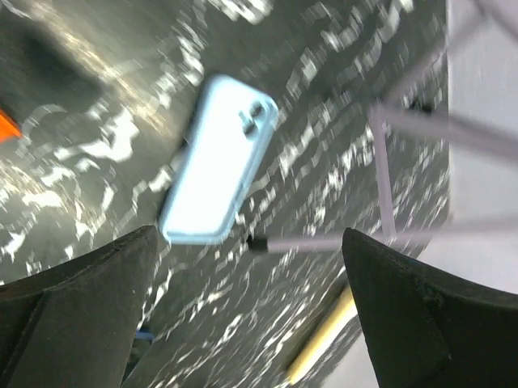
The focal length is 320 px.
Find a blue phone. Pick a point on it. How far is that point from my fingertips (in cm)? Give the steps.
Where the fingertips would meet: at (249, 235), depth ≈ 14.9 cm
Blue phone: at (235, 120), depth ≈ 28.2 cm
Ahead = object depth - fingertip depth = 28.2 - 14.9 = 13.3 cm
Right of the fingertips ≈ -1.4 cm
Down from the fingertips ≈ -8.6 cm
Total distance = √(ahead² + right² + down²) = √(13.3² + (-1.4)² + (-8.6)²) = 15.9 cm
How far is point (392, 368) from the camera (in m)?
0.098
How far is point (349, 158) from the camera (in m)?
0.432
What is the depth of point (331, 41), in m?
0.317
